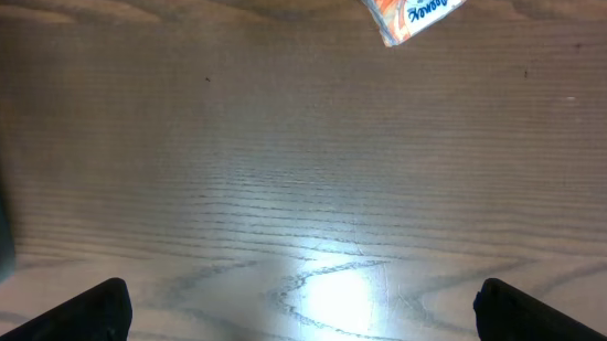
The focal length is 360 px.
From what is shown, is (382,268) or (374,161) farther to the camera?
(382,268)

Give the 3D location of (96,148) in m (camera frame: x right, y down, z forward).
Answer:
(-0.156, -0.017, 0.268)

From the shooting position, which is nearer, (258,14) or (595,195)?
(258,14)

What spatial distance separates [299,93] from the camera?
25.7cm

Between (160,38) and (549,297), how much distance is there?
364mm

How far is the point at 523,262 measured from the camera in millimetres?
287

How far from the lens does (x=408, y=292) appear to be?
29.5cm

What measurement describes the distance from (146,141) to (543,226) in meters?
0.313

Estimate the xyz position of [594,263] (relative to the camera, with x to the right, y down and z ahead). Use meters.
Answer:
(0.234, 0.075, 0.287)

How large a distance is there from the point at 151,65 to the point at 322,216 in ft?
0.549

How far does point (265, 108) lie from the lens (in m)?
0.260

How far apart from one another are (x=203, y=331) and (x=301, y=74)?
230 mm

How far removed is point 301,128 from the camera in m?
0.263

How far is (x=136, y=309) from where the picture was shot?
0.301 m

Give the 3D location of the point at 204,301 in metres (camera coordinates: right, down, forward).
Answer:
(-0.083, 0.111, 0.299)

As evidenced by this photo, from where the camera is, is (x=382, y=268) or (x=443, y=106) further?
(x=382, y=268)

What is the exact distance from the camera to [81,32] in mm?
248

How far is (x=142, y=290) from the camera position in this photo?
0.973ft

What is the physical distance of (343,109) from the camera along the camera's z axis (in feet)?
0.852

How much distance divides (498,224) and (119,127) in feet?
0.979

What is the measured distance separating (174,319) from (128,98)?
186 millimetres
